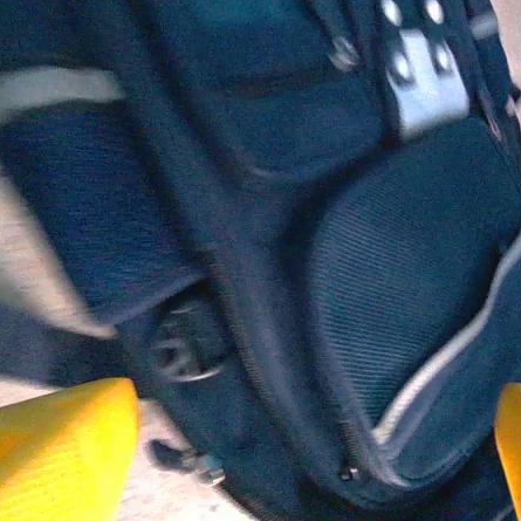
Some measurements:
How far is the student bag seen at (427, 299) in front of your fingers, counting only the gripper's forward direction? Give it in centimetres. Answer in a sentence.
The approach depth from the fingertips to the student bag seen at (427, 299) is about 12.6 cm.
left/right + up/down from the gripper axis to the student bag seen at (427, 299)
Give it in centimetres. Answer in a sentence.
In the tool frame, pointing the fingers straight at the student bag seen at (427, 299) calls for a shift of 5.6 cm to the right and 6.0 cm down.
